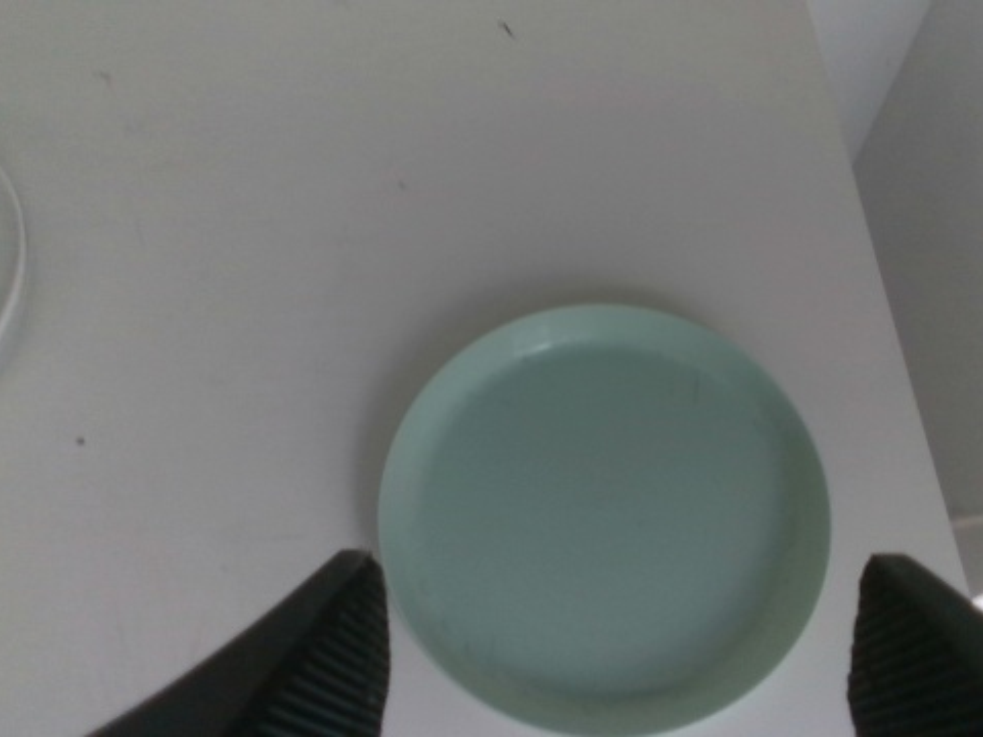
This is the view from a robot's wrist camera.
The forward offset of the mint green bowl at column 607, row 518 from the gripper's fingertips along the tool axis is 250 millimetres.
